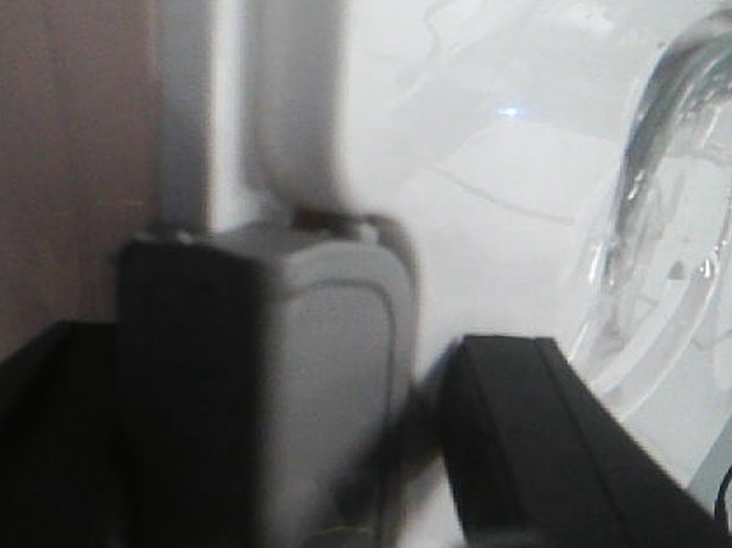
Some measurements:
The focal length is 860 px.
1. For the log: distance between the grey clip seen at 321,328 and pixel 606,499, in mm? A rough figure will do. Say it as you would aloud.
Thirty millimetres.
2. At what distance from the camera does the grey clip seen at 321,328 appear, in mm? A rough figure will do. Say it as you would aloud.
Eighty-nine millimetres.
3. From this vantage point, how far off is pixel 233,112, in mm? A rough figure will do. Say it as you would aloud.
Eighty-seven millimetres.
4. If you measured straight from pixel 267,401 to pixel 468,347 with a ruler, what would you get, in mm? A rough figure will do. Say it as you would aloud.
Thirty-one millimetres.
